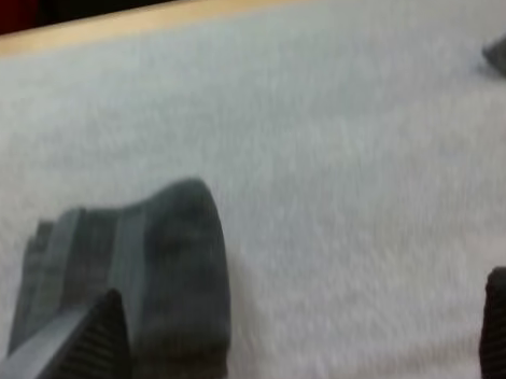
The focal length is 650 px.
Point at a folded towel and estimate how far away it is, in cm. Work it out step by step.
Location: (131, 291)
Opposite edges: (17, 304), (227, 277)
Span in pixels = sqrt((227 - 17)^2 + (304 - 277)^2) = 212 px
Physical span: about 14.7 cm
Depth = focal length * physical span / span in pixels = 650 * 14.7 / 212 = 45.1 cm
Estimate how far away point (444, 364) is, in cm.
42.1
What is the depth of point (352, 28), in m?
0.716
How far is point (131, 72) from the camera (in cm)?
69.7
